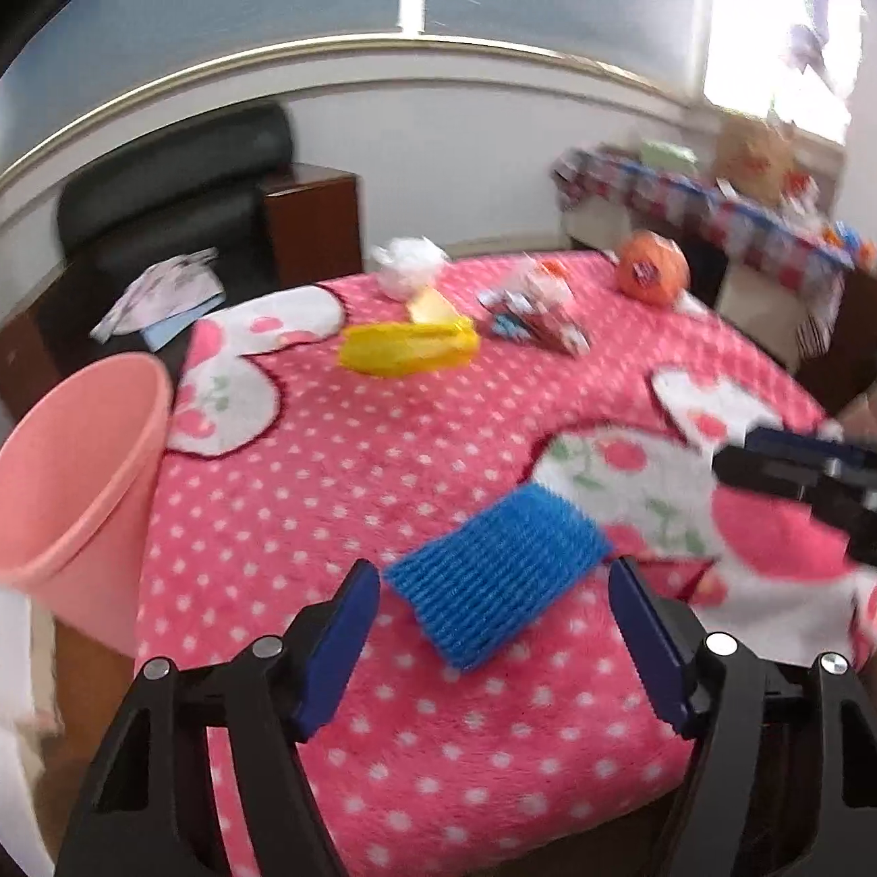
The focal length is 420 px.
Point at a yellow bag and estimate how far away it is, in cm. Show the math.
Position in the image: (382, 348)
Edges: (407, 323), (410, 373)
Size in pixels = sqrt((410 - 407)^2 + (373 - 323)^2) = 50 px
Actual size: about 3.5 cm
Depth = focal length * actual size / size in pixels = 420 * 3.5 / 50 = 29.4 cm
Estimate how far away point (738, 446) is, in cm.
13.7
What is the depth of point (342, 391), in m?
0.27
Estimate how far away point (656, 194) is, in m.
1.29
